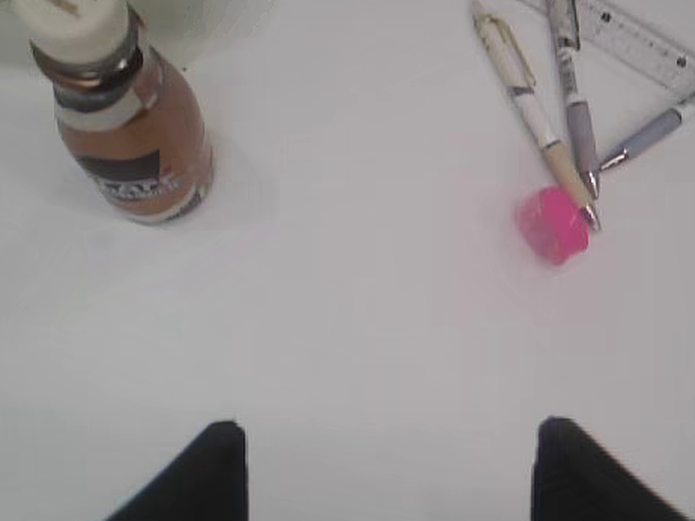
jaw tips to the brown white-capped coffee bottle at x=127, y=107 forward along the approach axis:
17.3 cm
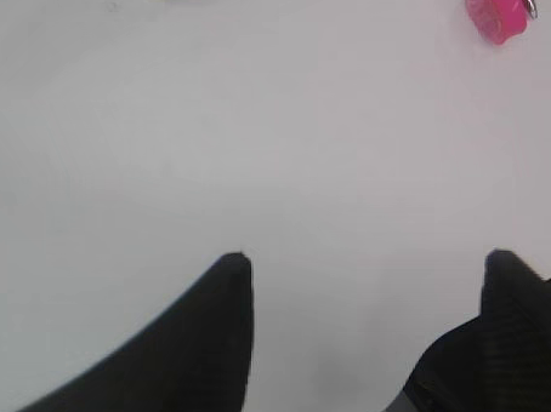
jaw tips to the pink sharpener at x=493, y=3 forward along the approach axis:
25.7 cm
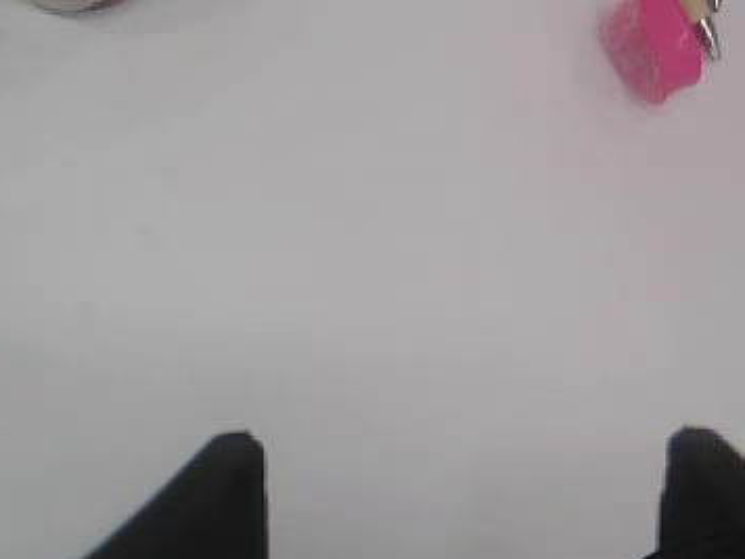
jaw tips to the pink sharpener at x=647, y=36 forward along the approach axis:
25.8 cm
